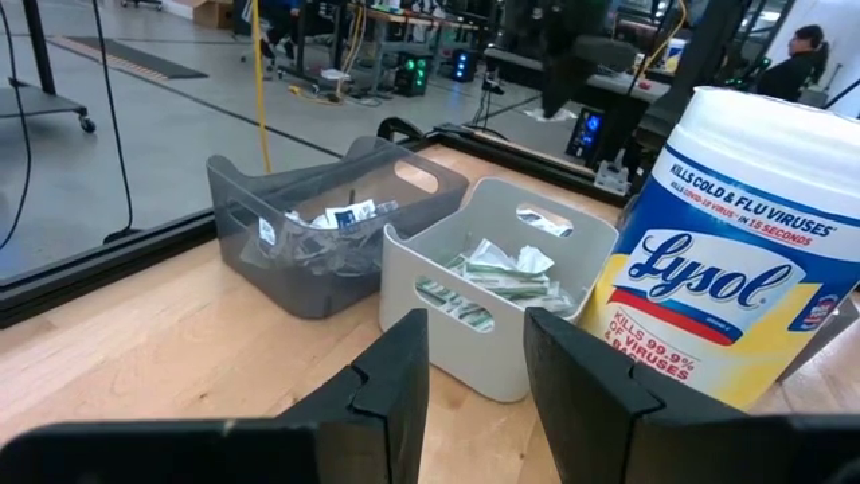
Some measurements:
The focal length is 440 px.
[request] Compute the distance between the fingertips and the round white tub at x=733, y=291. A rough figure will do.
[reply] ~6 inches
